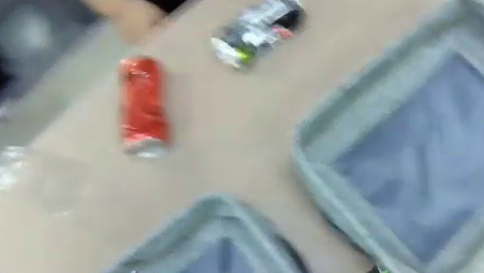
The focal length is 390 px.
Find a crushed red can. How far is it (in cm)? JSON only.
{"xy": [144, 126], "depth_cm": 45.9}
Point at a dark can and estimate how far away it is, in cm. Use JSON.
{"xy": [267, 24], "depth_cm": 44.8}
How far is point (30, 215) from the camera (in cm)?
53.0
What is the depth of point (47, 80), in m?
1.787
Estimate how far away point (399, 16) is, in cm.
44.1
